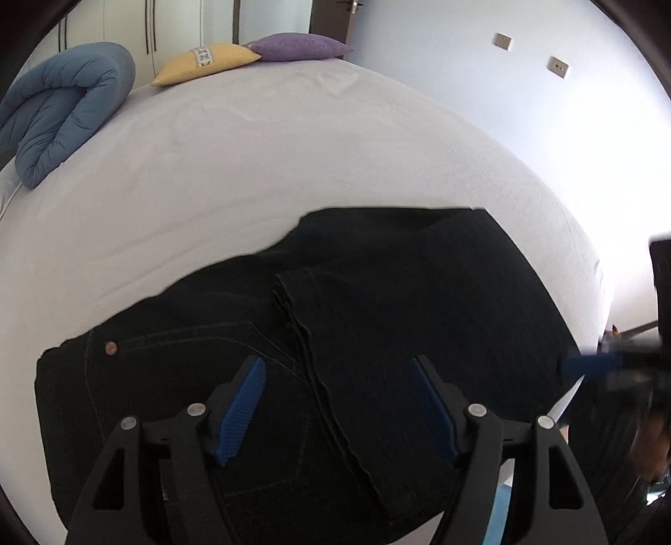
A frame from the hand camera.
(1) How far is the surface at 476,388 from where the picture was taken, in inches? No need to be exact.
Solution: About 7 inches.
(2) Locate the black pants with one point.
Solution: 377,335
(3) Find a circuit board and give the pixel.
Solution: The camera can't see the circuit board from here.
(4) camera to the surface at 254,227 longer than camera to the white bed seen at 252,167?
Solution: No.
